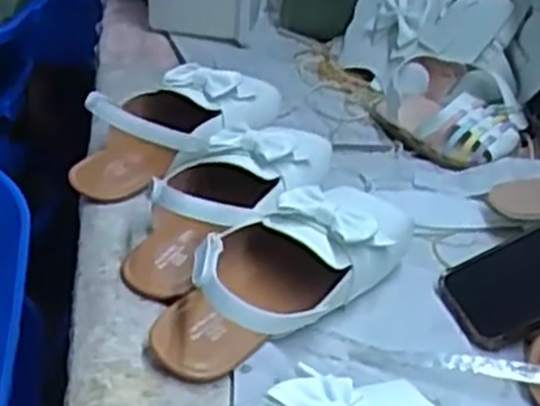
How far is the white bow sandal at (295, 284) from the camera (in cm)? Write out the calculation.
Endpoints: (149, 357), (401, 209)
Actual span: about 18.8 cm
Span in pixels = sqrt((401 - 149)^2 + (357 - 209)^2) = 292 px
Focal length: about 850 px
Distance from the camera = focal length * actual span / span in pixels = 850 * 18.8 / 292 = 54.7 cm
